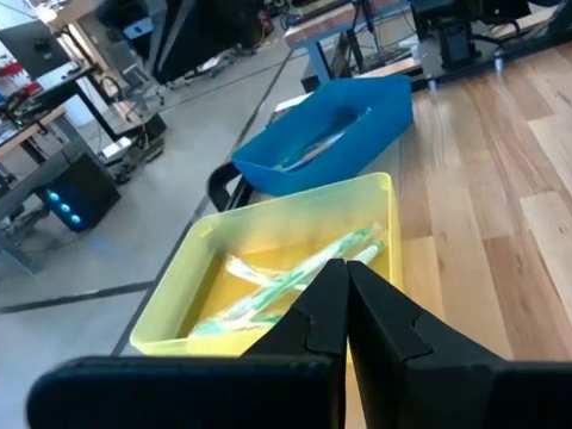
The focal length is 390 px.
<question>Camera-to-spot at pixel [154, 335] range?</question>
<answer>0.39 meters from the camera.</answer>
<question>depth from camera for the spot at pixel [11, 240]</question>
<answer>It's 3.18 meters away.</answer>
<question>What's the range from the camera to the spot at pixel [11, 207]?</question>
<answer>I'd estimate 3.04 meters.</answer>
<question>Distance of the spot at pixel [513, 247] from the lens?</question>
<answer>The spot at pixel [513, 247] sits about 0.34 meters away.</answer>
